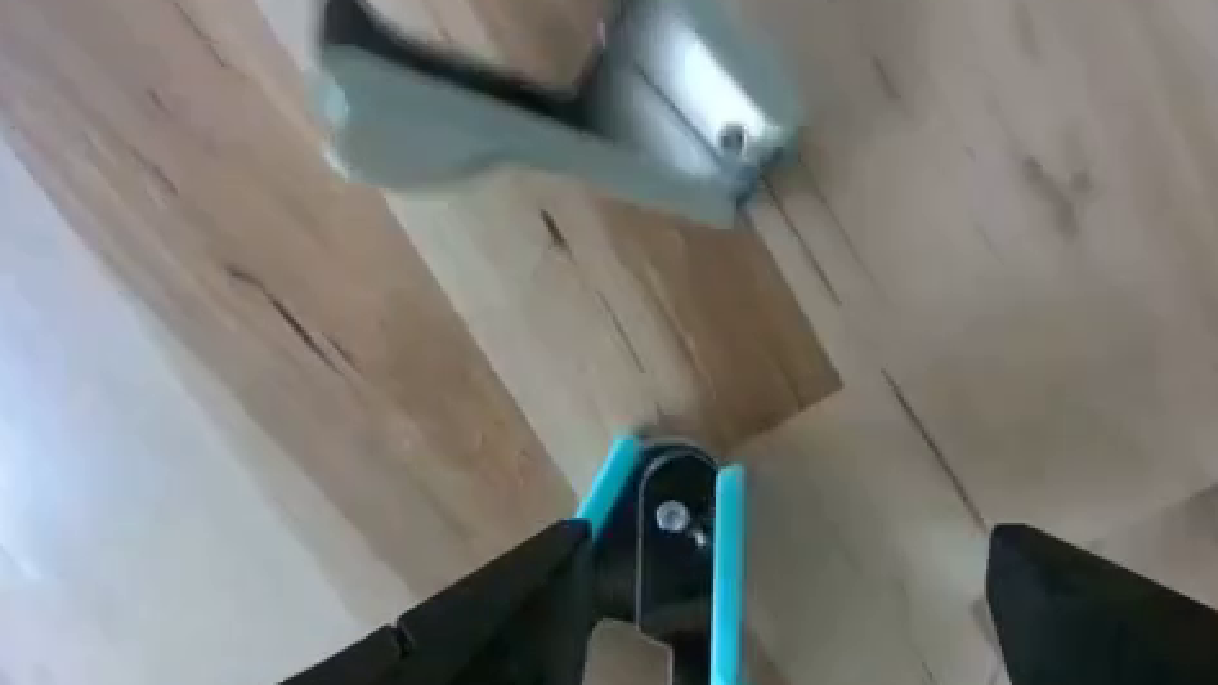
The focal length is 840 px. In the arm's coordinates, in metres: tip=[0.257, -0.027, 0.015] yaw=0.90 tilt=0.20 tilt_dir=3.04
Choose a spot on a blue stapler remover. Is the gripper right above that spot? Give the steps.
Blue stapler remover: pixel (675, 616)
Where the gripper would land: (802, 532)
Offset right in the image ≈ -0.018 m
Offset up in the image ≈ -0.010 m
Image right, in the arm's axes = (cos(yaw), sin(yaw)) = (cos(0.90), sin(0.90)) = (0.622, 0.783)
Image up, in the arm's axes = (-sin(yaw), cos(yaw)) = (-0.783, 0.622)
Move = offset right × image right + offset up × image up = -0.018 × (0.622, 0.783) + (-0.010) × (-0.783, 0.622) = (-0.003, -0.020) m
Target = tip + move = (0.257, -0.027) + (-0.003, -0.020) = (0.254, -0.047) m
Length of the move = √((-0.003)² + (-0.020)²) = 0.02022 m
Lined up (within 0.02 m)? 0.02022 ≥ 0.02, so no
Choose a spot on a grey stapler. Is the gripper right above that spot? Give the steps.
Grey stapler: pixel (547, 91)
Where the gripper would land: (802, 532)
Offset right in the image ≈ -0.029 m
Offset up in the image ≈ 0.061 m
Image right, in the arm's axes = (cos(yaw), sin(yaw)) = (cos(0.90), sin(0.90)) = (0.622, 0.783)
Image up, in the arm's axes = (-sin(yaw), cos(yaw)) = (-0.783, 0.622)
Move = offset right × image right + offset up × image up = -0.029 × (0.622, 0.783) + 0.061 × (-0.783, 0.622) = (-0.066, 0.015) m
Target = tip + move = (0.257, -0.027) + (-0.066, 0.015) = (0.191, -0.012) m
Length of the move = √((-0.066)² + 0.015²) = 0.068 m
Lined up (within 0.02 m)? 0.068 ≥ 0.02, so no
